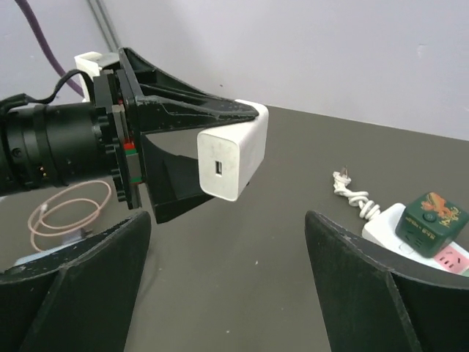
1. Using pixel coordinates with the origin at the top-left corner, does the white power strip have a larger x value than the white plug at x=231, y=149?
yes
2. If the dark green cube adapter and the white plug were slid sideways until both sat on one line of sight from the camera, which would be hidden behind the other, the white plug or the dark green cube adapter?
the dark green cube adapter
3. Is the white power strip lost if only the left half of the frame is kept?
yes
4. Exchanging the white plug with the dark green cube adapter, does the white plug travel toward the image's right or left side?
right
5. With y pointing up, when moving the mouse from the dark green cube adapter to the white plug, is the vertical offset negative or positive?
positive
6. A robot reported the dark green cube adapter as the less distant object compared with the white plug. Was that report accurate?
no
